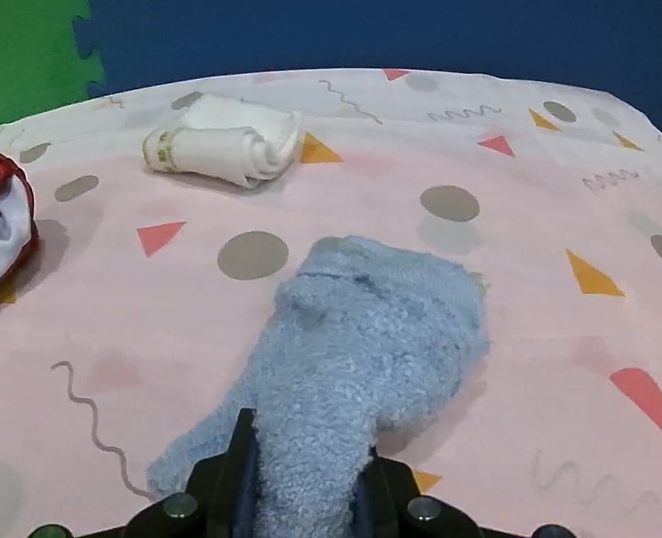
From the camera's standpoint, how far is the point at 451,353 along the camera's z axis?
108mm

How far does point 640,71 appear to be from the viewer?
13.84 inches

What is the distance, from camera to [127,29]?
0.34 metres

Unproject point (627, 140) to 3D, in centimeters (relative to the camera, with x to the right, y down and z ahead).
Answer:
(25.8, -11.6, 30.4)

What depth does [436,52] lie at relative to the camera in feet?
1.18

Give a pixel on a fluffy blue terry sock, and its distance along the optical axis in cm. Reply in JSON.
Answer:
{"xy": [358, 343], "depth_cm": 10.4}

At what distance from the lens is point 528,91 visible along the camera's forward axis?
351mm

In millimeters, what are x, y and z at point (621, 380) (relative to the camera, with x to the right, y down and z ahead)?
(114, 40, 139)

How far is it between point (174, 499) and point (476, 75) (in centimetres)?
40.4

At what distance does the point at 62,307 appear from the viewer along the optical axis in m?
0.17

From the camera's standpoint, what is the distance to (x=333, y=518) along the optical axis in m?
0.08

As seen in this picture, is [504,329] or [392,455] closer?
[392,455]

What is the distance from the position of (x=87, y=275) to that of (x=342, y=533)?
16.5 cm

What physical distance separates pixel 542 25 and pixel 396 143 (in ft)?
0.77

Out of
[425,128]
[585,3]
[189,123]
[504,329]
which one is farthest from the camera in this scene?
[585,3]

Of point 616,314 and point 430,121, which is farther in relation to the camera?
point 430,121

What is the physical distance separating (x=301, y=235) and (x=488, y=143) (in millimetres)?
157

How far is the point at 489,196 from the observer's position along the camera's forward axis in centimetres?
22.5
